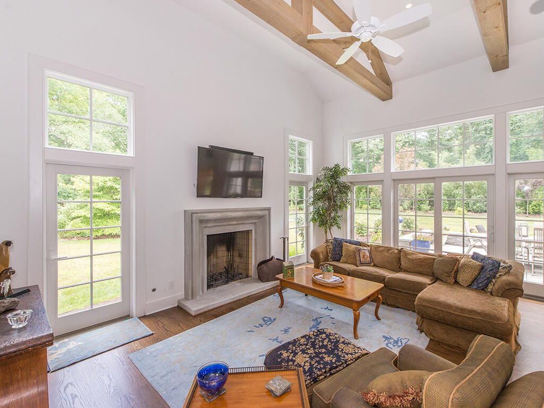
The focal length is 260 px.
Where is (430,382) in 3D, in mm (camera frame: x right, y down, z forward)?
(585, 662, 949)

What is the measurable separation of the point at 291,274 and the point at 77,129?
307 centimetres

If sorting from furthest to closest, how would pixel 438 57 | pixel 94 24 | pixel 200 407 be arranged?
pixel 438 57
pixel 94 24
pixel 200 407

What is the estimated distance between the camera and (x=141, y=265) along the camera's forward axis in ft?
10.5

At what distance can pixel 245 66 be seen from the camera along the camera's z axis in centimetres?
438

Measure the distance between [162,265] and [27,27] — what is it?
2835mm

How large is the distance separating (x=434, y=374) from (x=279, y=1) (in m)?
3.16

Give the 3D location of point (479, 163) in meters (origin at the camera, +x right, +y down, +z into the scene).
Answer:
(3.37, -0.66, 4.16)

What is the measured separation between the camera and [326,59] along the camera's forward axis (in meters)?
3.44

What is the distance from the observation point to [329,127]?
19.7ft

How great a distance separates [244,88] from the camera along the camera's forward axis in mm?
4375

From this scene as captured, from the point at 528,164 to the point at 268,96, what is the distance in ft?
13.8

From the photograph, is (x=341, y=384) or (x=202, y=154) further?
(x=202, y=154)

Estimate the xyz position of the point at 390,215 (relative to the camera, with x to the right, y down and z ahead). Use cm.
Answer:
(235, 23, 507)

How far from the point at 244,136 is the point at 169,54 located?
1561mm

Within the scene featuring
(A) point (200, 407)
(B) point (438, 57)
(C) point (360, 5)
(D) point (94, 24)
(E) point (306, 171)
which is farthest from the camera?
(E) point (306, 171)

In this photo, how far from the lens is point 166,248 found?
346cm

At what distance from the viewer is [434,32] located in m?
3.95

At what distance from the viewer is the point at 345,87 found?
547 cm

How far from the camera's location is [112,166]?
9.91ft

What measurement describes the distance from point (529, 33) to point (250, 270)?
547 cm

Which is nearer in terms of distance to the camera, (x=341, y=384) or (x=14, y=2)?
(x=341, y=384)

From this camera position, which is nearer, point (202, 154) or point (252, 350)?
point (252, 350)
